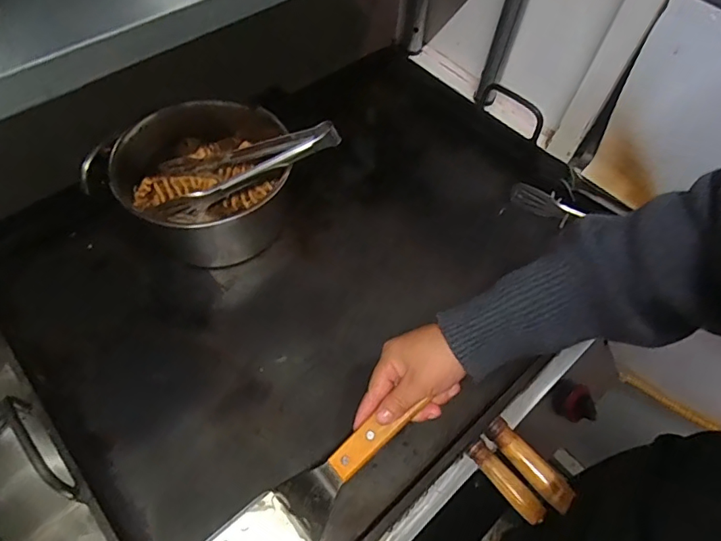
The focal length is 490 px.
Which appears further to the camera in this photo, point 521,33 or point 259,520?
point 521,33

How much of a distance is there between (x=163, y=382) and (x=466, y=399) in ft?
0.992

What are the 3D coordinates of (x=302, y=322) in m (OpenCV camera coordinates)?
(-0.065, 0.058, 0.541)

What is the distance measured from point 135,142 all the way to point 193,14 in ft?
0.875

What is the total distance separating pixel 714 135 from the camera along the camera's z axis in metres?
0.544

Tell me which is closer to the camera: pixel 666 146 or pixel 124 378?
pixel 124 378

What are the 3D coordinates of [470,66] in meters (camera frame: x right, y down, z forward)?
(0.180, -0.336, 0.798)

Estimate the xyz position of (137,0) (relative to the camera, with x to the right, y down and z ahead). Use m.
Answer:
(-0.158, -0.190, 0.338)

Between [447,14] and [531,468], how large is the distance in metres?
0.666

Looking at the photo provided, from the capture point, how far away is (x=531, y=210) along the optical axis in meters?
0.630

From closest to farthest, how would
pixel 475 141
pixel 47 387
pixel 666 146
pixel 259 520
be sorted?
1. pixel 259 520
2. pixel 47 387
3. pixel 666 146
4. pixel 475 141

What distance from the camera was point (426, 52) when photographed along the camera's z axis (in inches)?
32.02

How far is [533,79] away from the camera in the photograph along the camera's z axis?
32.58 inches

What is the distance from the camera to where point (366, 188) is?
0.641 meters

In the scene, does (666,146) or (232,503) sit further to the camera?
(666,146)

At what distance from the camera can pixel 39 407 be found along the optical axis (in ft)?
1.457

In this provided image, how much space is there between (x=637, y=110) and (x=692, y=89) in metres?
0.066

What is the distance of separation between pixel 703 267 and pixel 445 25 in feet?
1.995

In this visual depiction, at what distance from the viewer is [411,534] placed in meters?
0.616

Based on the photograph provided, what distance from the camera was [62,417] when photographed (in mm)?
464

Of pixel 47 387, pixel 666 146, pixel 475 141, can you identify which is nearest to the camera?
pixel 47 387

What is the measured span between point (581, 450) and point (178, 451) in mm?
771

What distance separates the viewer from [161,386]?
0.490 meters
